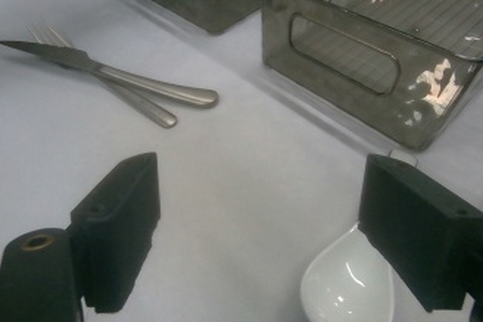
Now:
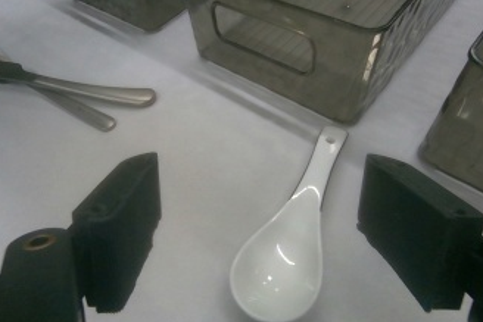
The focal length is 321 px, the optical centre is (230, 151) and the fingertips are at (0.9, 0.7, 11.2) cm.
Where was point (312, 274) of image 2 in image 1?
[384, 300]
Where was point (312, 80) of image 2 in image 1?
[387, 102]
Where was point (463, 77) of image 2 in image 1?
out of view
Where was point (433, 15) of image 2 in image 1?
out of view
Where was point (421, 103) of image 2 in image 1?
out of view
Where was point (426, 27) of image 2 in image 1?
out of view
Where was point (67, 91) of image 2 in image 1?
[129, 84]
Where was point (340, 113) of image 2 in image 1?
[410, 139]
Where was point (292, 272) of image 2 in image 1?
[363, 296]
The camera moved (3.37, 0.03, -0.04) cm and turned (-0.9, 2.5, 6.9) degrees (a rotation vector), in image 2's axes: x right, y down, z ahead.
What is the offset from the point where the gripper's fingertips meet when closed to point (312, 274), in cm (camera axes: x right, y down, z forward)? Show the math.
Same point in image 1: (384, 300)
Lens distortion: small
With the camera's turn undone = (384, 300) rotated by (0.9, -2.5, -6.9) degrees = (382, 273)
Parallax in x = 382 - 312 = 70 px
Pixels from centre = 382 - 230 = 152 px
Depth = (focal length × move right - pixels from centre × move ahead) / parallax = (321 × 3.37 - 152 × (-0.04)) / 70 = (1081.77 - (-6.08)) / 70 = 1087.85 / 70 = 15.5 cm
Right of the camera = (x - centre x) × depth / focal length = (312 - 230) × 15.5 / 321 = 4.0 cm
Down from the camera = (y - centre y) × depth / focal length = (274 - 151) × 15.5 / 321 = 5.9 cm
From the fingertips = (right, down, depth) - fingertips = (4.0, 5.9, 15.5) - (0.9, 0.7, 11.2) = (3.1, 5.2, 4.3) cm
If I closed now, would that point be between the fingertips? no
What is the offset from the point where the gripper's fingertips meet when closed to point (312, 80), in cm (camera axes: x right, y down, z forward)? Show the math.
Same point in image 1: (387, 102)
Lens distortion: small
With the camera's turn undone = (387, 102) rotated by (0.9, -2.5, -6.9) degrees = (363, 80)
Parallax in x = 363 - 312 = 51 px
Pixels from centre = 363 - 230 = 133 px
Depth = (focal length × move right - pixels from centre × move ahead) / parallax = (321 × 3.37 - 133 × (-0.04)) / 51 = (1081.77 - (-5.32)) / 51 = 1087.09 / 51 = 21.3 cm
Right of the camera = (x - centre x) × depth / focal length = (312 - 230) × 21.3 / 321 = 5.4 cm
Down from the camera = (y - centre y) × depth / focal length = (80 - 151) × 21.3 / 321 = -4.7 cm
From the fingertips = (right, down, depth) - fingertips = (5.4, -4.7, 21.3) - (0.9, 0.7, 11.2) = (4.5, -5.4, 10.1) cm
If I closed now, would that point be between the fingertips? no
